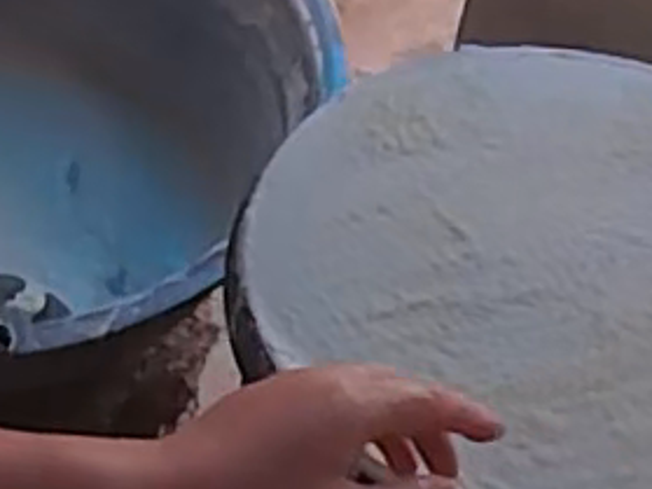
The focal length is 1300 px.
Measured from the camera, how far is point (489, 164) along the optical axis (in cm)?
78.3

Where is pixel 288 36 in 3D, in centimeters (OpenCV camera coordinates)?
(-3.2, -16.9, 107.1)

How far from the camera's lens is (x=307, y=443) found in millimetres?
475

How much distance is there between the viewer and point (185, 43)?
1.24 meters

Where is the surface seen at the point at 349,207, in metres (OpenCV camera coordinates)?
(0.013, -0.021, 0.752)

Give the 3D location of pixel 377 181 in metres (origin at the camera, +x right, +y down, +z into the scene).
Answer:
(0.029, -0.037, 0.770)

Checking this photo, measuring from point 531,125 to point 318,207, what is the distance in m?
0.15

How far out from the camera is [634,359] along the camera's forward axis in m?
0.69

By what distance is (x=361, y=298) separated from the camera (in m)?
0.71

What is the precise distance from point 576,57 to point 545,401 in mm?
287

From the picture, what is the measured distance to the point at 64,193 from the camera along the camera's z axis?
1158mm

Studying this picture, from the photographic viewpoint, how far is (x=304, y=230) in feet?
2.43

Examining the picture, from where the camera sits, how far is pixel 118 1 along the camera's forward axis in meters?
1.24

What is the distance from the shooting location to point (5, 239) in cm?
110.8

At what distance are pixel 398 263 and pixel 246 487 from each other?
27.5cm

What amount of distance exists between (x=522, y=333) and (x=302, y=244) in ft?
0.43
